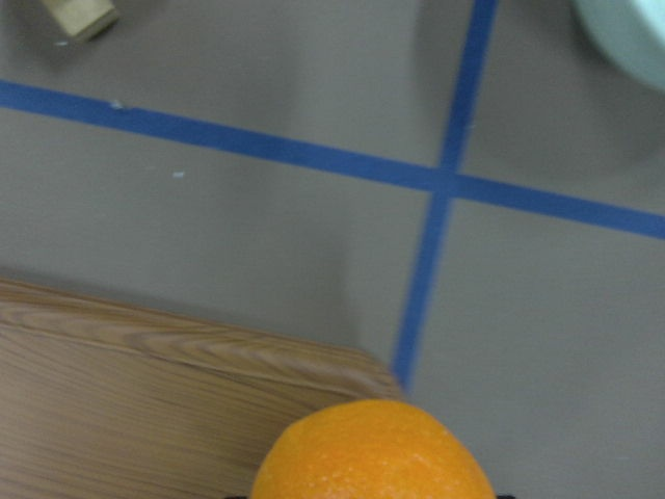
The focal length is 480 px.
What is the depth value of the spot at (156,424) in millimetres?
183 mm.
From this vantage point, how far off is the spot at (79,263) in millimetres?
189 mm.
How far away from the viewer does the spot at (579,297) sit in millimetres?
209 mm.
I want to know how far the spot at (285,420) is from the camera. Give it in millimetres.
188 mm.
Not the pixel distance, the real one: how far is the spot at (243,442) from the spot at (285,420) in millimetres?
18 mm.
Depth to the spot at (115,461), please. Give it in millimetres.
182 mm.
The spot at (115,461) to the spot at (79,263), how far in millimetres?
77 mm.
